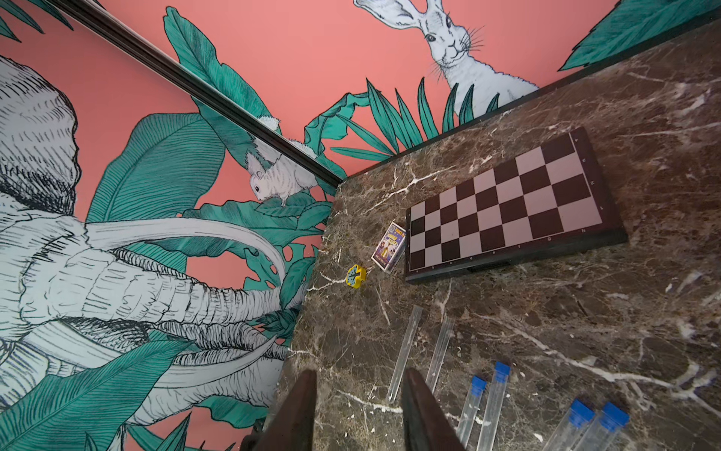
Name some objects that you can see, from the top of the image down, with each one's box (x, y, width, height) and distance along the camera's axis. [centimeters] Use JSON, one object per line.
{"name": "folded chess board", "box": [406, 128, 221, 153], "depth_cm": 31.1}
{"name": "small card box", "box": [372, 222, 34, 51], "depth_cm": 52.1}
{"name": "small yellow toy", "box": [345, 264, 22, 25], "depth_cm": 58.1}
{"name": "clear glass tube", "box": [425, 316, 29, 77], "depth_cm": 38.2}
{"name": "clear glass tube", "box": [477, 362, 33, 89], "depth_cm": 30.5}
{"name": "clear glass tube", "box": [456, 375, 30, 73], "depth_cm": 31.4}
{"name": "clear glass tube", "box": [543, 400, 51, 51], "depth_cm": 24.7}
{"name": "clear glass tube", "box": [575, 403, 54, 48], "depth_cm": 22.9}

